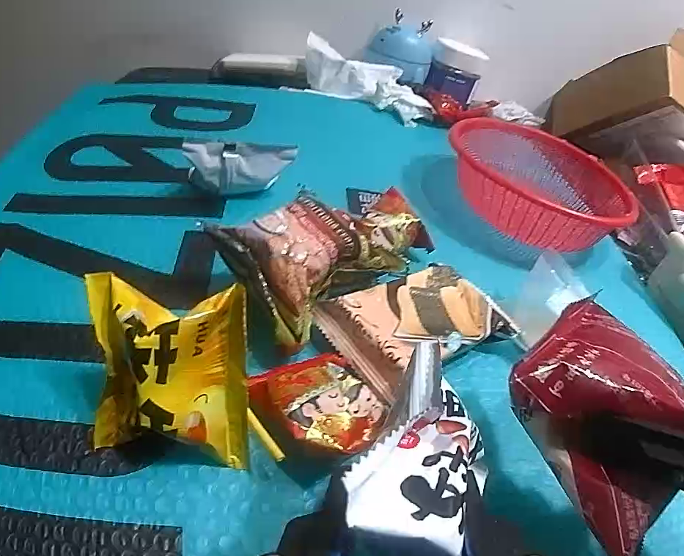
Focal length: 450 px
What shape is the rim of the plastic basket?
Round
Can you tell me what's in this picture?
Several colourful snack packets lie on a teal surface with black lettering, with a red plastic basket, a cardboard box and other odds and ends behind them.
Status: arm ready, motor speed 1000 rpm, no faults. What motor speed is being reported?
The reported motor speed is 1000 rpm.
Please tell me the depth of the yellow packet @ (166, 376) as seen from the camera. Give it in millimetres. Answer in JSON.
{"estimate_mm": 149}
Between the yellow packet @ (166, 376) and the white packet @ (427, 494), how far is it in millimetres? Answer in JSON.
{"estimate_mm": 103}
Depth estimate for pixel (85, 111), please. Give it in millimetres. Answer in JSON.
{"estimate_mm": 393}
